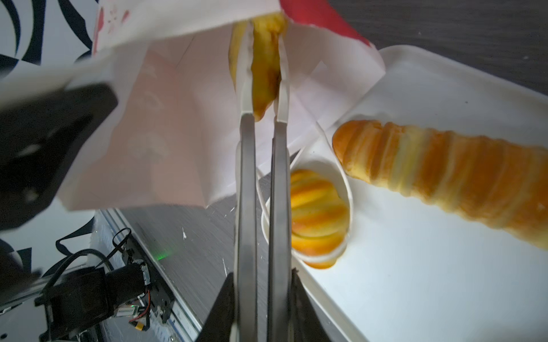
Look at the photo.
1. From where this photo was taken, how far away is the croissant @ [317, 213]? Reply in plain English.
Looking through the camera, the croissant @ [317, 213] is about 16.3cm away.
2. What distance is the spot at pixel [82, 112] from the camera at? Reply in plain English.
The distance between the lens and the spot at pixel [82, 112] is 9.2cm.
3. The long striped loaf @ [444, 177]: more than 6cm from the lens or not?
Yes
4. Given the spot at pixel [448, 48] and the spot at pixel [344, 280], return the one farther from the camera. Reply in plain English.
Of the spot at pixel [448, 48] and the spot at pixel [344, 280], the more remote from the camera is the spot at pixel [344, 280].
5. Report the point-to-point distance between the croissant @ [317, 213] and the long striped loaf @ [444, 177]. Reply in plain English.
The croissant @ [317, 213] and the long striped loaf @ [444, 177] are 9.0cm apart.
